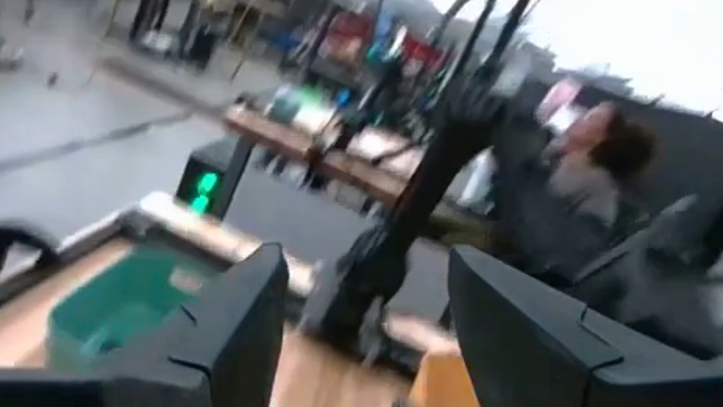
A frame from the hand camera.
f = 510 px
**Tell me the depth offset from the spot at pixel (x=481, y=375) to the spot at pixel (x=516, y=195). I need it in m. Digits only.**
0.37

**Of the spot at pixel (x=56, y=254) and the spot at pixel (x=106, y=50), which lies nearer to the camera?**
spot at pixel (x=56, y=254)

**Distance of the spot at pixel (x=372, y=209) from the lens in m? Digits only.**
1.72

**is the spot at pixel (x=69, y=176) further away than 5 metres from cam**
no

